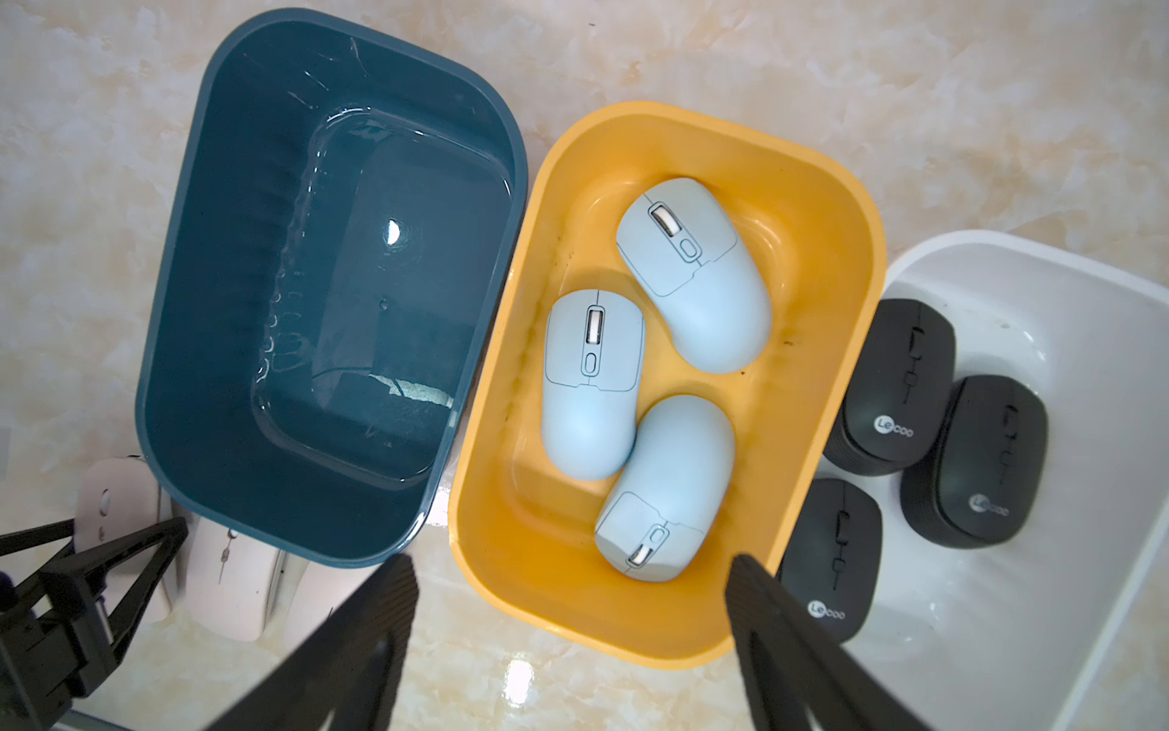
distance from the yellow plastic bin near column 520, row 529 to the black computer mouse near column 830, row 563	18.2 centimetres
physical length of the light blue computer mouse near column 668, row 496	10.7 centimetres
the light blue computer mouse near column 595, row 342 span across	5.2 centimetres
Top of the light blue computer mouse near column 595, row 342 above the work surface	4.1 centimetres
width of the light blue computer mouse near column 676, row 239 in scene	5.4 centimetres
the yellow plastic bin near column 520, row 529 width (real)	16.3 centimetres
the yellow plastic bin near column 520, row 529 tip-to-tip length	24.3 centimetres
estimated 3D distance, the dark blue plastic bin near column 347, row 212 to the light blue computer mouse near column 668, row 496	24.9 centimetres
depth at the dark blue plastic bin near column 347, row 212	25.4 centimetres
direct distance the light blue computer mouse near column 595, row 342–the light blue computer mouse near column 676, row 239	6.6 centimetres
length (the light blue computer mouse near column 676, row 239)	10.6 centimetres
